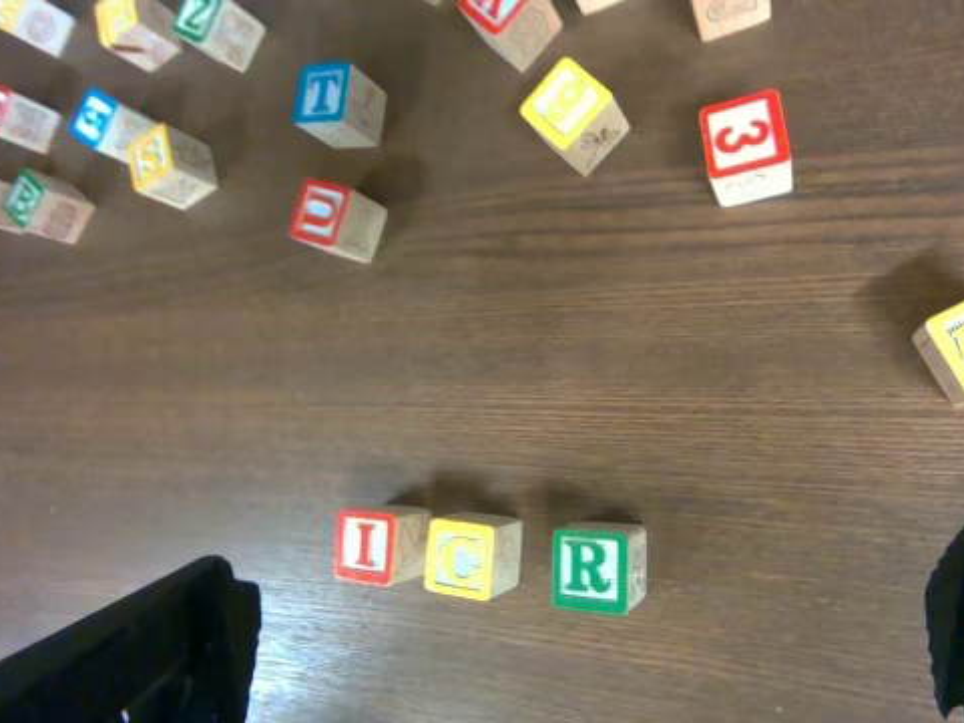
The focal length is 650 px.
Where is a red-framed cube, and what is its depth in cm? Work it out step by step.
Position in the image: (378, 559)
Endpoints: (381, 507), (381, 585)
Span in the image = 585 - 507 = 78 px
True span ~ 3.3 cm
Depth = focal length * true span / span in the image = 650 * 3.3 / 78 = 27.5 cm
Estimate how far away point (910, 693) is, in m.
0.232
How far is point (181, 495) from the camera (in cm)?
36.4
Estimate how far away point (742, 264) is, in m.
0.271
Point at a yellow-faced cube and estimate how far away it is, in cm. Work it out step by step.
Position in the image: (472, 545)
Endpoints: (428, 552), (518, 560)
Span in the image = sqrt((518 - 428)**2 + (560 - 552)**2) = 90 px
True span ~ 3.8 cm
Depth = focal length * true span / span in the image = 650 * 3.8 / 90 = 27.4 cm
